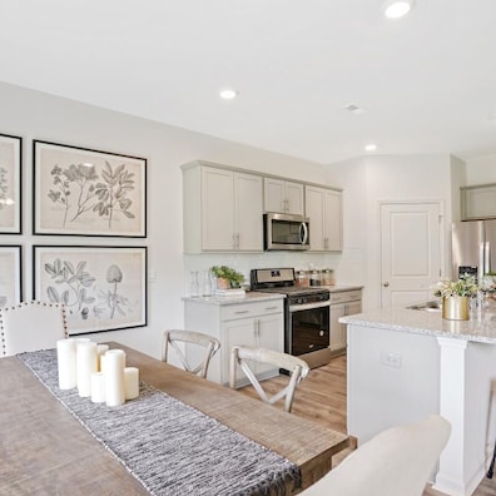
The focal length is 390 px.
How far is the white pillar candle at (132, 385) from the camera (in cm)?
148.4
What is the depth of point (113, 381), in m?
1.419
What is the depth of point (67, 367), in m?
1.599
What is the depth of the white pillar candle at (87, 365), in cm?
152.3
